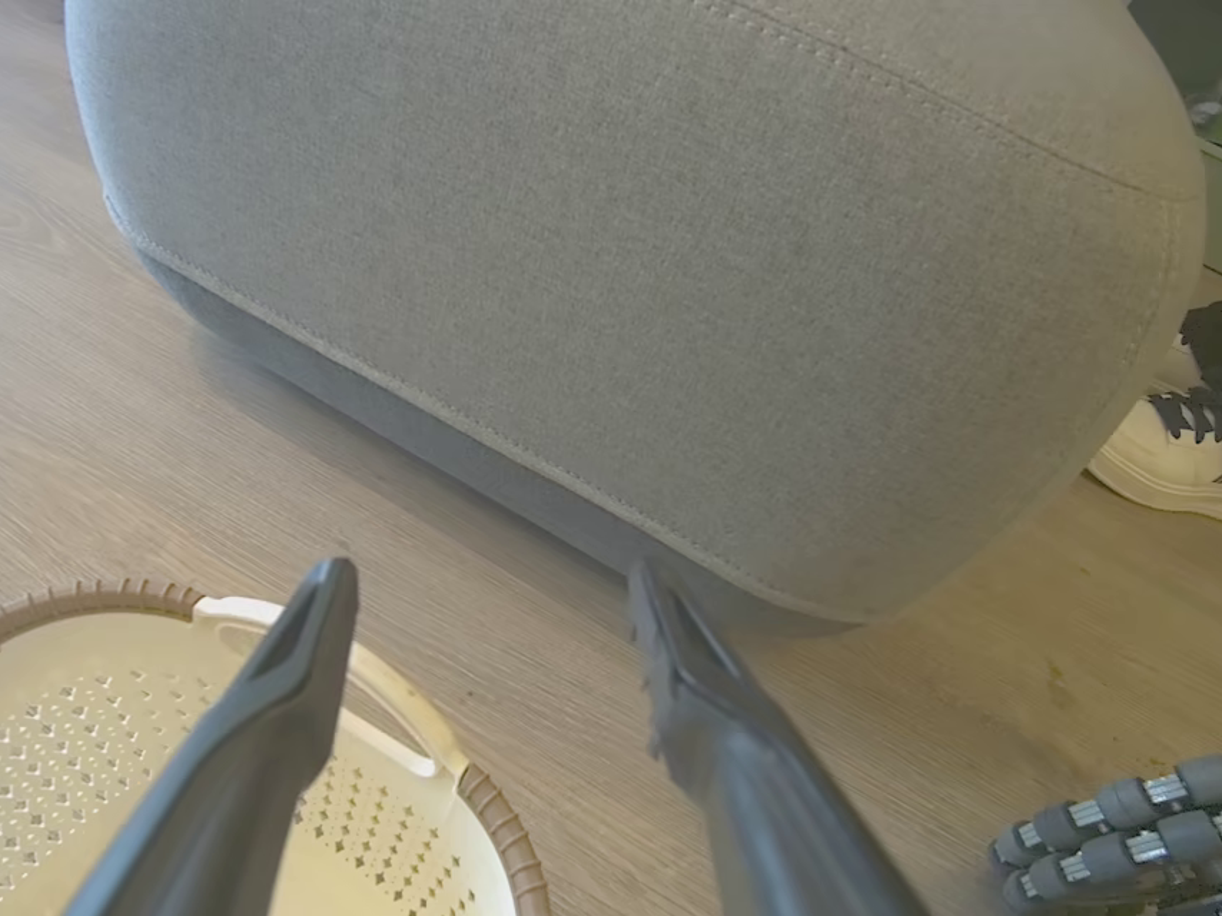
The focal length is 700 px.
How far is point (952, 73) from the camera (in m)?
0.235
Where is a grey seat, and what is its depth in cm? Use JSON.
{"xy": [730, 266], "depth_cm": 27.6}
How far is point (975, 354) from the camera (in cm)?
25.8
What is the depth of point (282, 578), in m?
0.452
